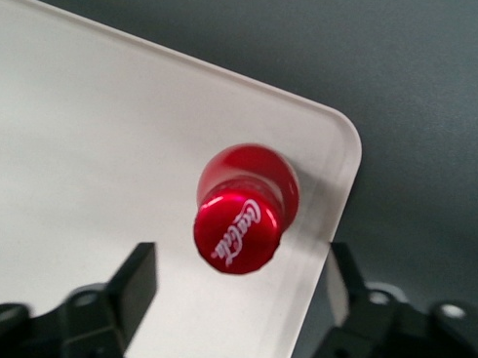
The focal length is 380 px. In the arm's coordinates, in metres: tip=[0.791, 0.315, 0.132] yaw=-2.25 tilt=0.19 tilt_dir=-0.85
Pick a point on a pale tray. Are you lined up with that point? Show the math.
Pale tray: at (61, 107)
Going straight down, the gripper lands at: (244, 205)
Offset right in the picture ≈ -0.145 m
Offset up in the picture ≈ 0.079 m
Picture right, in the arm's axes = (cos(yaw), sin(yaw)) = (cos(-2.25), sin(-2.25)) = (-0.628, -0.778)
Picture up, in the arm's axes = (-sin(yaw), cos(yaw)) = (0.778, -0.628)
Move = offset right · picture right + offset up · picture up = -0.145 · (-0.628, -0.778) + 0.079 · (0.778, -0.628) = (0.153, 0.063) m
Goal = tip + move = (0.791, 0.315) + (0.153, 0.063) = (0.944, 0.378) m
Length of the move = √(0.153² + 0.063²) = 0.165 m
Lined up (within 0.02 m)? 0.165 ≥ 0.02, so no
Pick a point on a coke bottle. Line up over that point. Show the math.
Coke bottle: at (237, 229)
Going straight down, the gripper lands at: (244, 205)
Offset right in the picture ≈ 0.001 m
Offset up in the picture ≈ 0.019 m (as if seen from straight overhead; perspective puts the point's pixel below the landing spot)
Picture right, in the arm's axes = (cos(yaw), sin(yaw)) = (cos(-2.25), sin(-2.25)) = (-0.628, -0.778)
Picture up, in the arm's axes = (-sin(yaw), cos(yaw)) = (0.778, -0.628)
Move = offset right · picture right + offset up · picture up = 0.001 · (-0.628, -0.778) + 0.019 · (0.778, -0.628) = (0.014, -0.013) m
Goal = tip + move = (0.791, 0.315) + (0.014, -0.013) = (0.805, 0.302) m
Length of the move = √(0.014² + (-0.013)²) = 0.019 m
Lined up before the move (within 0.02 m)? 0.019 < 0.02, so yes
